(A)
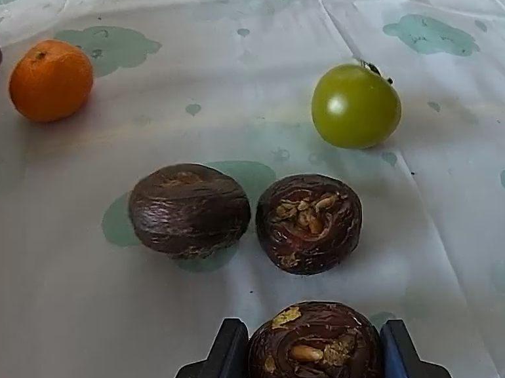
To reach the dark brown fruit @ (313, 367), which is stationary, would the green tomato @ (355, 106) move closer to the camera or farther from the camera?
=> Closer.
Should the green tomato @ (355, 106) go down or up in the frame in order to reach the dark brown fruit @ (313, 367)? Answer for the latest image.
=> Down.
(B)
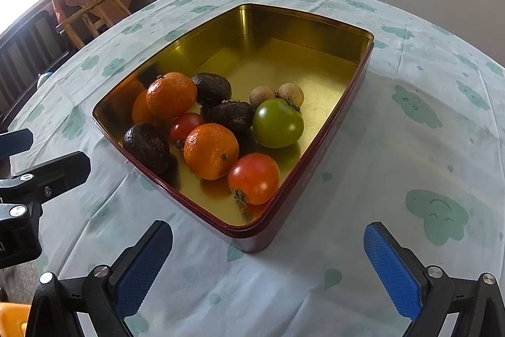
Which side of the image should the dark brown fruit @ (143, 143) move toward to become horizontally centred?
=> Right.
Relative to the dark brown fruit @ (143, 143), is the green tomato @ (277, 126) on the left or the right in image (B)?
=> Right.
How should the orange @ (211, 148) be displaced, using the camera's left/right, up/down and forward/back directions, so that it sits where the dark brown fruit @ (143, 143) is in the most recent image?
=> Left: 51 millimeters, then up: 4 millimeters, then forward: 1 millimeter.
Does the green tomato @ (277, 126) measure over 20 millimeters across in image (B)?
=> Yes.
